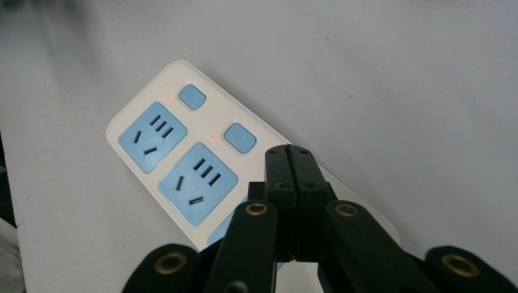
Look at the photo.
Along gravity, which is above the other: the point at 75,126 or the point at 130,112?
point at 130,112

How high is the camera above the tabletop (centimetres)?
15.8

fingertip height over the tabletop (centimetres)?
5.0

